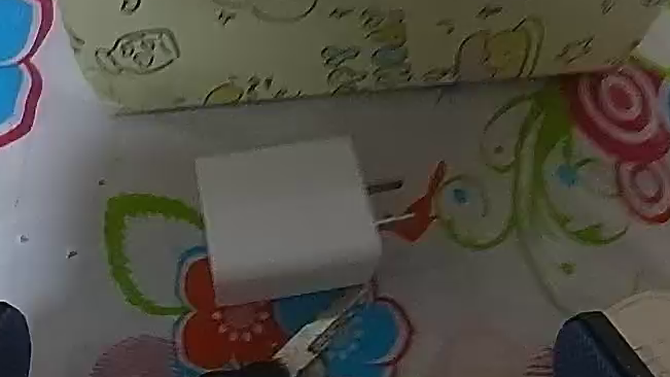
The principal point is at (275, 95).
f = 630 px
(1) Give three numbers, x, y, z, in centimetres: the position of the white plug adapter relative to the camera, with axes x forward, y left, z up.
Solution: 16.6, 0.0, -2.8
